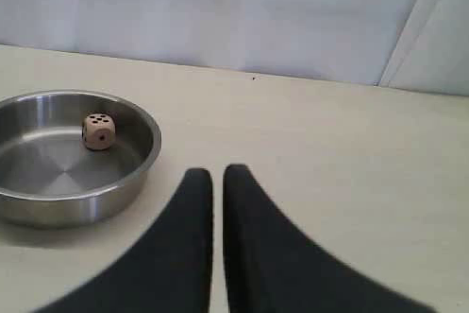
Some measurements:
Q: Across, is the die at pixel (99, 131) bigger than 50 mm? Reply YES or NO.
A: NO
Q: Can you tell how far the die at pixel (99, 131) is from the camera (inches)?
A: 18.8 in
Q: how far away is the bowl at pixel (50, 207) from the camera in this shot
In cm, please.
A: 35.7 cm
